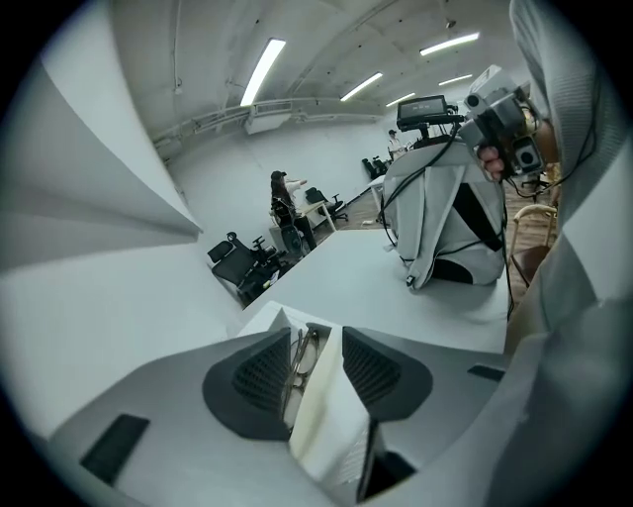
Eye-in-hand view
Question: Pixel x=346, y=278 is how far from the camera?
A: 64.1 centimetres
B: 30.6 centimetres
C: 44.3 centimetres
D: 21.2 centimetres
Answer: A

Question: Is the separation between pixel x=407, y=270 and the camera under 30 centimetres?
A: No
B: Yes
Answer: A

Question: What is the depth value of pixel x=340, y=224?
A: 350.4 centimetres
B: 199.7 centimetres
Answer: A

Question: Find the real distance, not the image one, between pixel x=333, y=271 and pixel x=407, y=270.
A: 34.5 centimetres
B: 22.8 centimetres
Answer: A

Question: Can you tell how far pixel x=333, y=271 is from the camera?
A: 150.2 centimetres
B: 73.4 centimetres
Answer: B

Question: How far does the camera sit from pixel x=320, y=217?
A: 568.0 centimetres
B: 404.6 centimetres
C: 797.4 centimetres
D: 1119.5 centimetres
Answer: B

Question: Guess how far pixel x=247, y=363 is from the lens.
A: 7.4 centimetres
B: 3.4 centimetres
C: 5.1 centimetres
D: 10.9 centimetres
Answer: C

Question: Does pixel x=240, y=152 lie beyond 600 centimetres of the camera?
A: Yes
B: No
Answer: B

